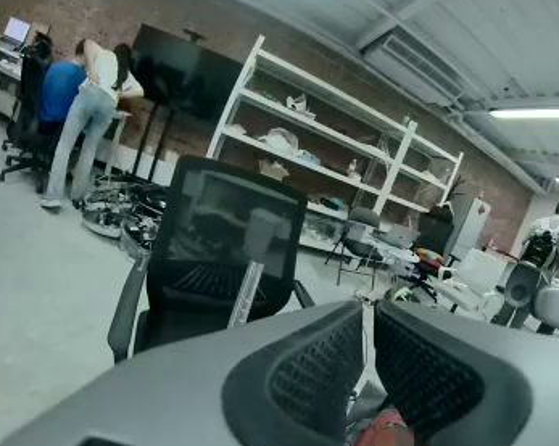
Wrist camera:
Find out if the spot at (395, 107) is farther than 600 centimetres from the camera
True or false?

false

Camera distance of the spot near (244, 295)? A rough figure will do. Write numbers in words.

fifty-four centimetres

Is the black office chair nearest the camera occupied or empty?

Empty, no one sitting

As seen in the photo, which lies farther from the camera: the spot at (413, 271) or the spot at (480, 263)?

the spot at (413, 271)

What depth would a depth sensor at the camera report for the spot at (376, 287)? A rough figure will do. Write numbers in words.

two hundred seventy-two centimetres

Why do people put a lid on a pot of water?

A lid traps heat so the water boils faster.

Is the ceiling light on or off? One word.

On

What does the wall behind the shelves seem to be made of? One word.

Brick

